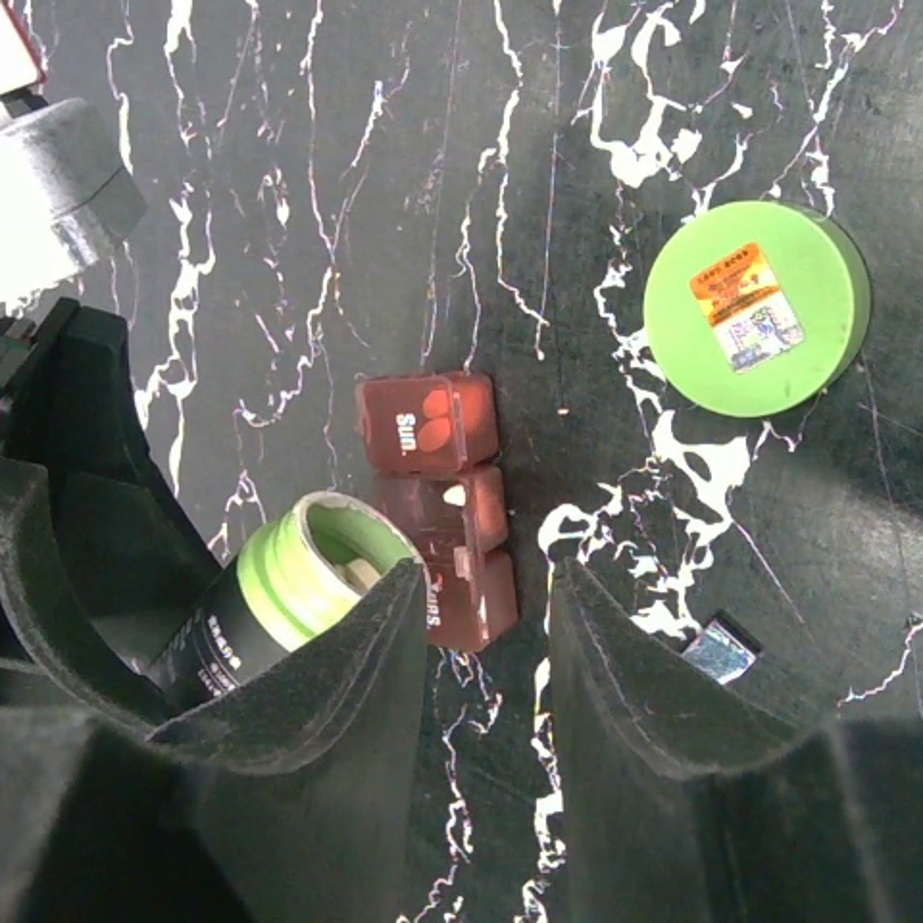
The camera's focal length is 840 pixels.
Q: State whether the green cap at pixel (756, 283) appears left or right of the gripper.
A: right
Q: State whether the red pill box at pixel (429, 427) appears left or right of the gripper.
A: left
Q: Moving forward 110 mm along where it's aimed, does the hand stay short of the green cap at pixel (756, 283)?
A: No
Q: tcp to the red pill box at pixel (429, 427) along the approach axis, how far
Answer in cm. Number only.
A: 8.8
